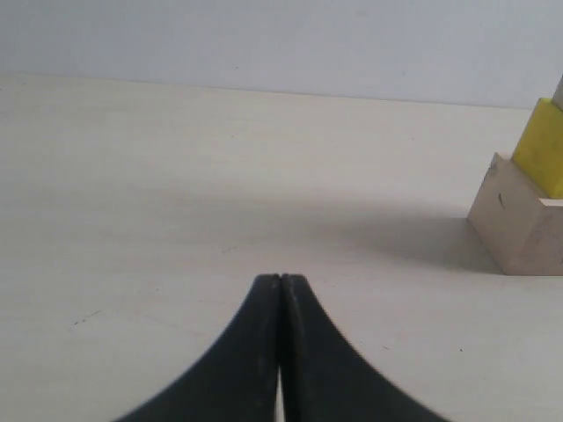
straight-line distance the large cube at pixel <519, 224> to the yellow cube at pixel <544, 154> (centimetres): 6.1
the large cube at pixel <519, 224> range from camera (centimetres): 36.7
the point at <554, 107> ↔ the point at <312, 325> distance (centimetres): 34.2
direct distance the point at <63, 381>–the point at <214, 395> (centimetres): 25.5
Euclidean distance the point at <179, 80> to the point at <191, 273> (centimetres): 38.8
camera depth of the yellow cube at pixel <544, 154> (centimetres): 35.1
